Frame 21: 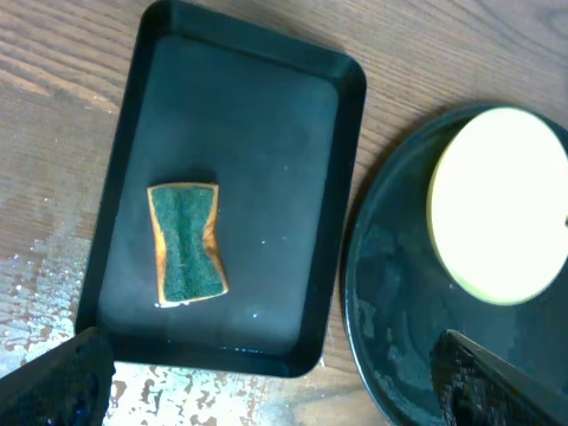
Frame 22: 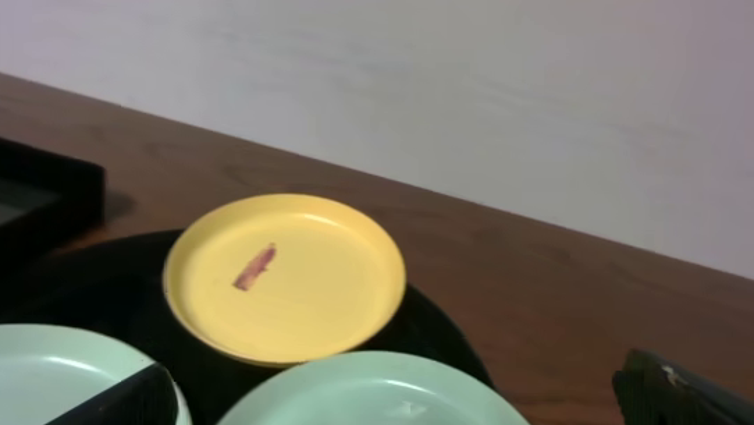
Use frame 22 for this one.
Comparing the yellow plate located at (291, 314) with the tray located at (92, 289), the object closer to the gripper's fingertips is the yellow plate.
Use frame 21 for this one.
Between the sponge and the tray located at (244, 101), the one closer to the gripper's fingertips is the sponge.
